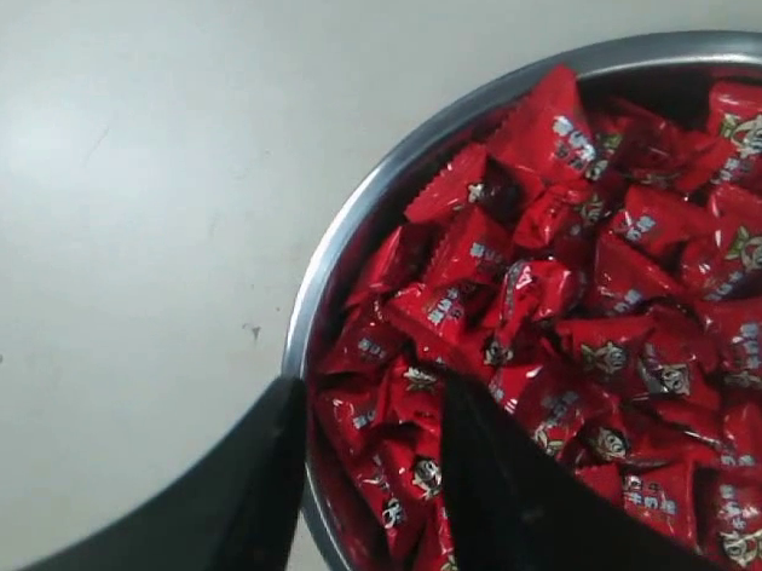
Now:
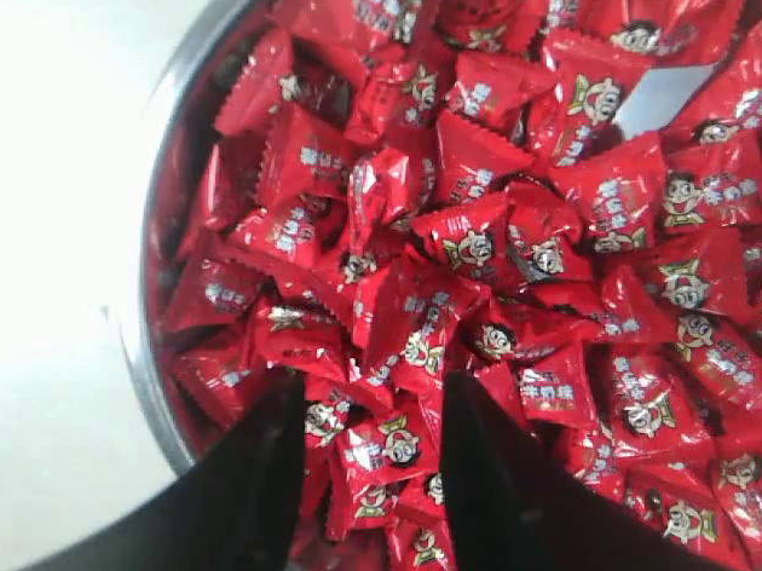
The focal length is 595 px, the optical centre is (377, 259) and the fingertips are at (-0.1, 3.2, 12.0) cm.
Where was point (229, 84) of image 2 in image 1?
[425, 181]
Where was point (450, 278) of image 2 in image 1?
[582, 381]
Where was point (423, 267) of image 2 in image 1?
[558, 365]
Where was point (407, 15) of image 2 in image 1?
[600, 160]
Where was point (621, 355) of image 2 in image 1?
[728, 483]
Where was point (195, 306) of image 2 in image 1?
[346, 355]
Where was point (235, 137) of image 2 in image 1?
[418, 223]
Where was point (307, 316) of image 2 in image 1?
[438, 382]
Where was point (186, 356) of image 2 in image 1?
[326, 393]
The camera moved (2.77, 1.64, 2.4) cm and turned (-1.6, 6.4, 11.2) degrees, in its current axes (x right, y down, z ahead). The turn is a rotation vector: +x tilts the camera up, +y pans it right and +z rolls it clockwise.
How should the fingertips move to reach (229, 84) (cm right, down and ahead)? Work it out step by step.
In image 1: (425, 181)
Lens distortion: small
With the camera's turn undone = (425, 181) rotated by (1.6, -6.4, -11.2) degrees = (341, 163)
Disparity in x = 341 - 229 = 112 px
Pixels from centre = 341 - 377 = -36 px
Depth = (focal length * move right - pixels from centre * move ahead) / disparity = (595 * 2.77 - (-36) * 2.4) / 112 = (1648.15 - (-86.4)) / 112 = 1734.55 / 112 = 15.5 cm
Right of the camera = (x - centre x) * depth / focal length = (229 - 377) * 15.5 / 595 = -3.9 cm
Down from the camera = (y - centre y) * depth / focal length = (84 - 259) * 15.5 / 595 = -4.6 cm
From the fingertips = (right, down, depth) - fingertips = (-3.9, -4.6, 15.5) - (-0.1, 3.2, 12.0) = (-3.8, -7.8, 3.5) cm
Between the fingers? no
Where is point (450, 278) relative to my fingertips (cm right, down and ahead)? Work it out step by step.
In image 1: (582, 381)
Lens distortion: small
With the camera's turn undone = (582, 381) rotated by (1.6, -6.4, -11.2) degrees = (527, 326)
Disparity in x = 527 - 450 = 77 px
Pixels from centre = 527 - 377 = 150 px
Depth = (focal length * move right - pixels from centre * move ahead) / disparity = (595 * 2.77 - 150 * 2.4) / 77 = (1648.15 - 360) / 77 = 1288.15 / 77 = 16.7 cm
Right of the camera = (x - centre x) * depth / focal length = (450 - 377) * 16.7 / 595 = 2.0 cm
Down from the camera = (y - centre y) * depth / focal length = (278 - 259) * 16.7 / 595 = 0.5 cm
From the fingertips = (right, down, depth) - fingertips = (2.0, 0.5, 16.7) - (-0.1, 3.2, 12.0) = (2.1, -2.7, 4.7) cm
Between the fingers? no
